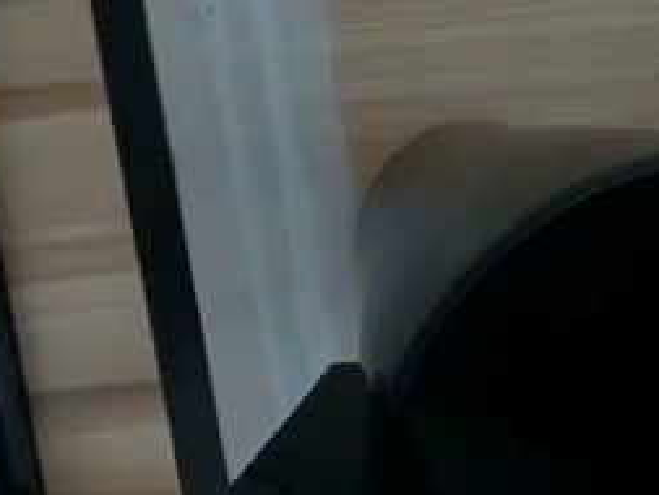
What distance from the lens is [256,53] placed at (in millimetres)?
216

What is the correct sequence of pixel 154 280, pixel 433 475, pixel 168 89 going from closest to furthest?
pixel 433 475 < pixel 154 280 < pixel 168 89

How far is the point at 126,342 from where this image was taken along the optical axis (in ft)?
1.207

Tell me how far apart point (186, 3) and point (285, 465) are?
16.2 centimetres

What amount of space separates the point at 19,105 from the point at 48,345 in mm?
104

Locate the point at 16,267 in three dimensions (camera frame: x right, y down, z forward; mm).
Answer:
(-135, 9, 359)

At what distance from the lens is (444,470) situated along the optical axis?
0.249ft

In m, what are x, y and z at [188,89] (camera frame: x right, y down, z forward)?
(-0.036, -0.040, 0.215)

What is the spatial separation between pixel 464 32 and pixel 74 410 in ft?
0.806

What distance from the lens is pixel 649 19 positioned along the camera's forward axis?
0.226 meters

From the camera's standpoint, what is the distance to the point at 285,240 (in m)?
0.223

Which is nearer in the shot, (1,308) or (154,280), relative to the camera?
(154,280)

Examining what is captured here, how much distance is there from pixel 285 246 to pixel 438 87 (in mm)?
58

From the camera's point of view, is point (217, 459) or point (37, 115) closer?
point (217, 459)

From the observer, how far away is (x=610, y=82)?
0.227 metres

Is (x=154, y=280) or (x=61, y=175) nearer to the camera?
(x=154, y=280)

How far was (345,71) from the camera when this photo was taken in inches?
8.64

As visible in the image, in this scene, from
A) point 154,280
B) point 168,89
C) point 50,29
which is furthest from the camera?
point 50,29

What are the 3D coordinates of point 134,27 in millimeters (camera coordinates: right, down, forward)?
(-43, -48, 185)

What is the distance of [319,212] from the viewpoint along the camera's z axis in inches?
8.79

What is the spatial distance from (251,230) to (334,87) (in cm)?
4.3

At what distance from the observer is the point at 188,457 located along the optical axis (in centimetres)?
19.7

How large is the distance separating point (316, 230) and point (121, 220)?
16.2 centimetres
